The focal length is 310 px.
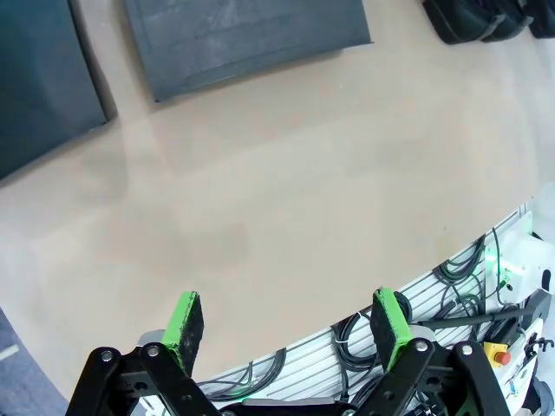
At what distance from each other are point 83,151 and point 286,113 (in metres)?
0.219

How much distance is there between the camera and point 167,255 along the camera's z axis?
0.319 meters

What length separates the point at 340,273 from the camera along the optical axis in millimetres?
375

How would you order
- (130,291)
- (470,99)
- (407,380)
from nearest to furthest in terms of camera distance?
1. (407,380)
2. (130,291)
3. (470,99)

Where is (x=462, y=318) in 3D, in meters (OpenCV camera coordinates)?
(0.445, 0.256, 0.627)

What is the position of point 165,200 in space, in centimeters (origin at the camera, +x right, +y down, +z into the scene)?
(-11.4, -1.1, 30.8)

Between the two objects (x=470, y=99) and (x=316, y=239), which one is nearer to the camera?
(x=316, y=239)

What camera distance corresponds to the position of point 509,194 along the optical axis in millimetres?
444

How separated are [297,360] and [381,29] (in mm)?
566

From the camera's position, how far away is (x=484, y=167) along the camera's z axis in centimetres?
41.4

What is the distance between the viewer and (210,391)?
1.642ft

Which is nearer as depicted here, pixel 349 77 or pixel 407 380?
pixel 407 380

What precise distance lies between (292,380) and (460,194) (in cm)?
46.0

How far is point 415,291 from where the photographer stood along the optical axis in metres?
0.603

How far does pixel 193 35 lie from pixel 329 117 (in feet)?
0.571

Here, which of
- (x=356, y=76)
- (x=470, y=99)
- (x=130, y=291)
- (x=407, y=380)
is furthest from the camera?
(x=470, y=99)

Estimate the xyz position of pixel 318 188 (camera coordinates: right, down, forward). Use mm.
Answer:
(47, -26, 348)

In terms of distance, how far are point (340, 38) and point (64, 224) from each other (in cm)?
33.9

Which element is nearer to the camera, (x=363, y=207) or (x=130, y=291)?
(x=130, y=291)

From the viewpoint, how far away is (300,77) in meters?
0.320

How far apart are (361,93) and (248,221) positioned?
0.649ft

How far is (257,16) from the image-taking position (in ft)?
0.764

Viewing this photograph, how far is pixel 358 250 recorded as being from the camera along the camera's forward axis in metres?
0.376
